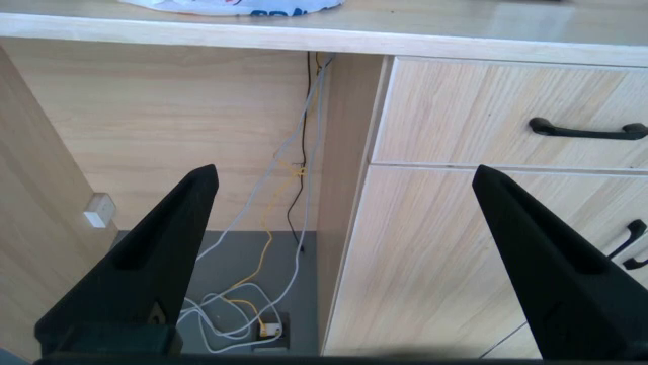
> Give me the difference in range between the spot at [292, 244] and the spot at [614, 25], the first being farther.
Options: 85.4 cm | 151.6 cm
85.4 cm
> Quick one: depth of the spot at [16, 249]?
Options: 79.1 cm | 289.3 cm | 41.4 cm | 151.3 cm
79.1 cm
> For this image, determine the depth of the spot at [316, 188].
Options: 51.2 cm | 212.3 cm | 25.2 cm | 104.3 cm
104.3 cm
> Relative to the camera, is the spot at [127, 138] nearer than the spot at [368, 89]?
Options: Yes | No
No
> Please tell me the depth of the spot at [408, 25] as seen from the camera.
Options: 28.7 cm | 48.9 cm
28.7 cm
